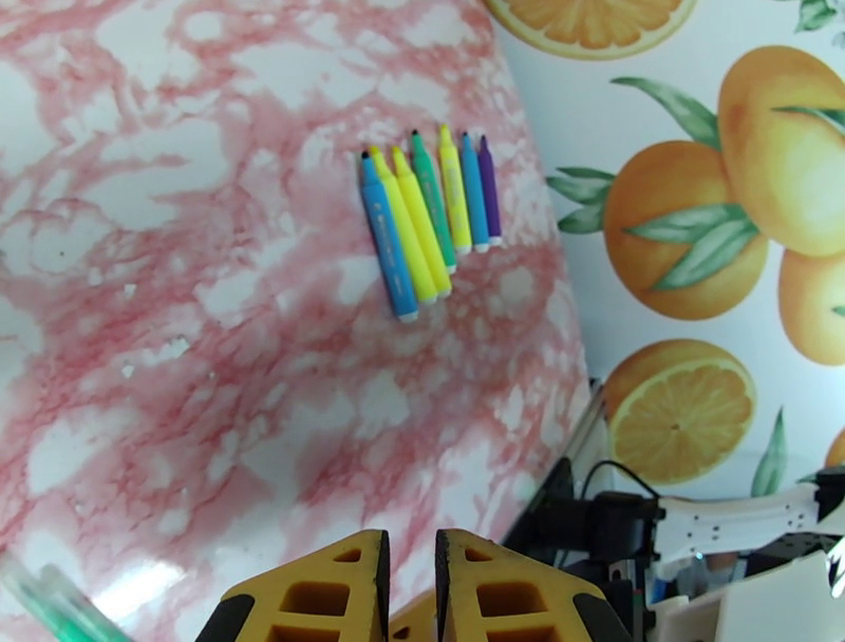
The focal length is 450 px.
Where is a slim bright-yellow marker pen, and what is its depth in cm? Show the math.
Pixel: (409, 186)
Edges: (396, 147), (446, 296)
Apparent size = sqrt((446 - 396)^2 + (296 - 147)^2) = 157 px
Actual size: about 12.2 cm
Distance from the camera = focal length * actual size / apparent size = 450 * 12.2 / 157 = 35.0 cm
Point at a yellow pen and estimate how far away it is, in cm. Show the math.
Pixel: (420, 277)
Edges: (378, 149), (430, 303)
Apparent size = sqrt((430 - 378)^2 + (303 - 149)^2) = 163 px
Actual size: about 12.0 cm
Distance from the camera = focal length * actual size / apparent size = 450 * 12.0 / 163 = 33.1 cm
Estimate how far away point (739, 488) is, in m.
0.59
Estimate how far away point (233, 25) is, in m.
0.22
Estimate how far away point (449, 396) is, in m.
0.36
